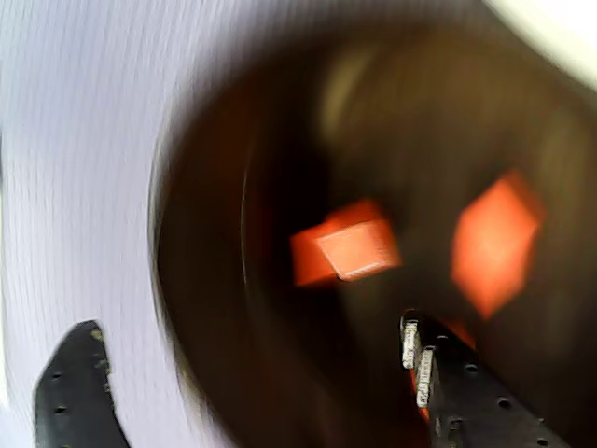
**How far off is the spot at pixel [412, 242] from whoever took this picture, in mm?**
I'd estimate 206 mm.

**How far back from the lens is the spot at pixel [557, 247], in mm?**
191 mm.

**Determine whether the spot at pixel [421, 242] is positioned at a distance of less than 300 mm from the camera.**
Yes.

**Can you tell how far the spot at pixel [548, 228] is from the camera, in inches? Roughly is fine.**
8 in from the camera.

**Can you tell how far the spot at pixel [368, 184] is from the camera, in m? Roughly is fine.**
0.21 m from the camera.

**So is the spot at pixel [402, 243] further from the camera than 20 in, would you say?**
No.

